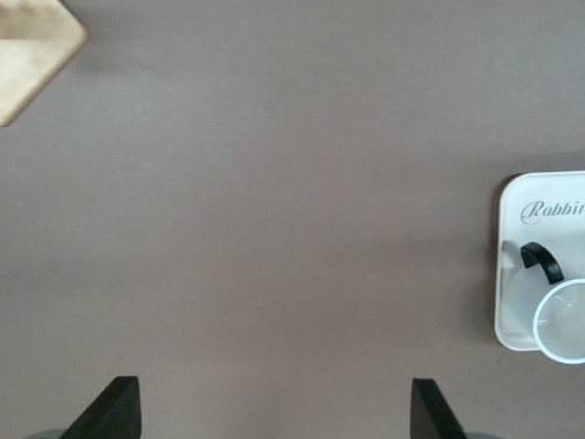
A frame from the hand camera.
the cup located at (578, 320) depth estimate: 21.2 inches.
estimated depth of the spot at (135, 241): 22.3 inches.
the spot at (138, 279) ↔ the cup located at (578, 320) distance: 21.2 inches.
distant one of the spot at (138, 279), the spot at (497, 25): The spot at (138, 279).
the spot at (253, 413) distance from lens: 23.8 inches.
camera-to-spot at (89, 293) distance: 22.9 inches.
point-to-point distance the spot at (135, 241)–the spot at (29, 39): 9.9 inches.
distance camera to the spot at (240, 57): 20.4 inches.
